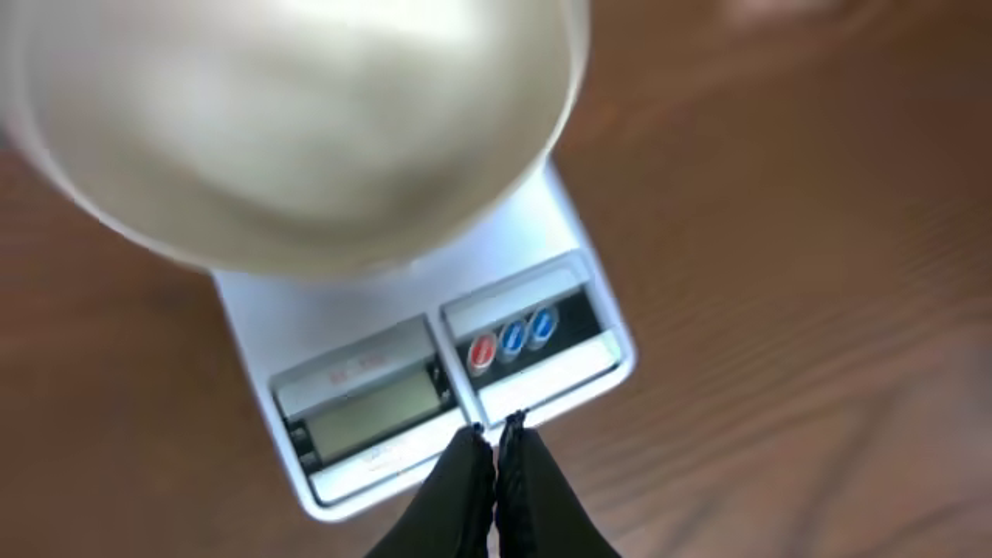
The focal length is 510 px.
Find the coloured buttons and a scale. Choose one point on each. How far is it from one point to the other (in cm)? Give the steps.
Coloured buttons: pixel (512, 337), depth ≈ 21.9 cm
Scale: pixel (577, 247), depth ≈ 23.0 cm
Difference in the image plane ≈ 5.0 cm
Depth difference = 23.0 − 21.9 = 1.1 cm
Total distance = √(difference in the image plane² + depth difference²) = √(5.0² + 1.1²) = 5.1 cm
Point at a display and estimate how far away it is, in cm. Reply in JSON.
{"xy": [372, 406], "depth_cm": 20.6}
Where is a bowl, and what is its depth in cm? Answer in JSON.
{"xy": [310, 202], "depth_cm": 20.3}
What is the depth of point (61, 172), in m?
0.127
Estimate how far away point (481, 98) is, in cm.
21.2
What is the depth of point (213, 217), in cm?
17.6
